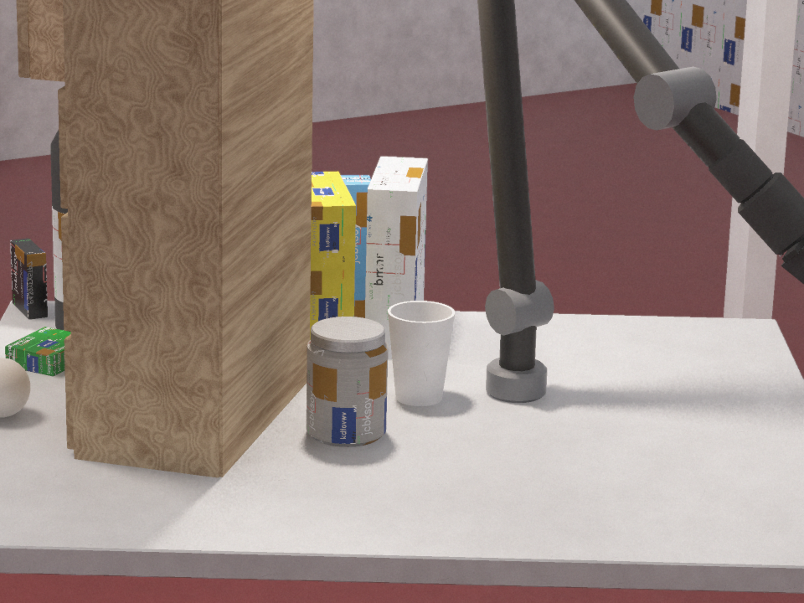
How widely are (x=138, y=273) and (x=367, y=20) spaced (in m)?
4.240

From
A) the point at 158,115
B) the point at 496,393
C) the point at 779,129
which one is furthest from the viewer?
the point at 779,129

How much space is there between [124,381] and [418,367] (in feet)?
1.199

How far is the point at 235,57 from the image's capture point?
87.44 inches

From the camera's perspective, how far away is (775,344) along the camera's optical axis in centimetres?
276.2

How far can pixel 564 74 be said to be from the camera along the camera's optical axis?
22.544 feet

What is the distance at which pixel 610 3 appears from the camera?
220.5cm

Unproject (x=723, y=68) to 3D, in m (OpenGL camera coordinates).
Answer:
(0.969, 0.704, -6.676)

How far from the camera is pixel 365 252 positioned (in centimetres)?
276.2

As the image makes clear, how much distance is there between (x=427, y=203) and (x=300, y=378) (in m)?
3.111

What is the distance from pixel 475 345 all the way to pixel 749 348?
1.120 ft

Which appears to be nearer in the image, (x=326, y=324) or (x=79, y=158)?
(x=79, y=158)

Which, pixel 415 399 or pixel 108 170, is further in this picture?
pixel 415 399

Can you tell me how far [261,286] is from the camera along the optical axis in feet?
7.824

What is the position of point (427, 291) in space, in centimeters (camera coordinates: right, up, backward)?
(5.7, 2.4, -498.0)

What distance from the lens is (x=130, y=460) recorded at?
2.342 metres

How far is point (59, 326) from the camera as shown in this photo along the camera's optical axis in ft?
9.004
